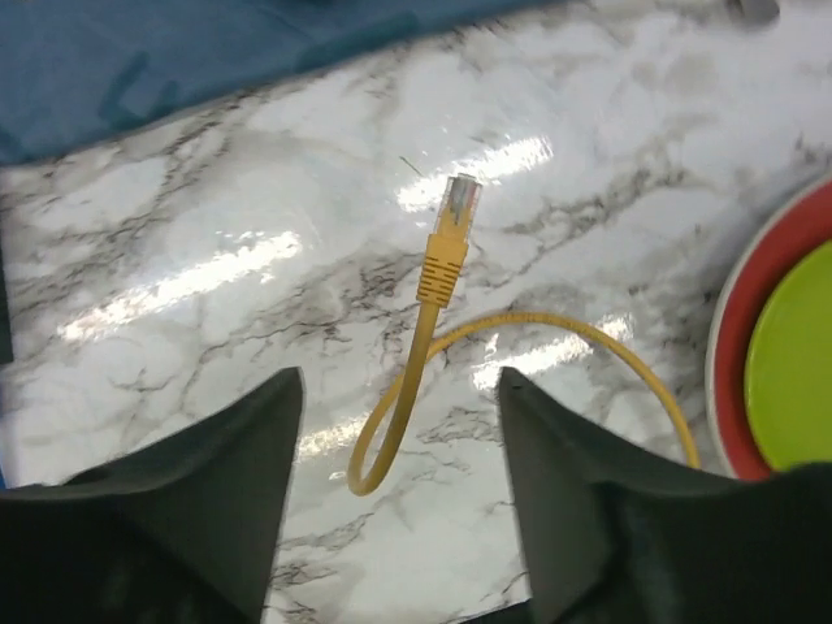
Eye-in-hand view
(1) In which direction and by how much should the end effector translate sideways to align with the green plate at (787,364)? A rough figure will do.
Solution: 8 inches right
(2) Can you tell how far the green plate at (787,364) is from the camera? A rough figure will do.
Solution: 10 inches
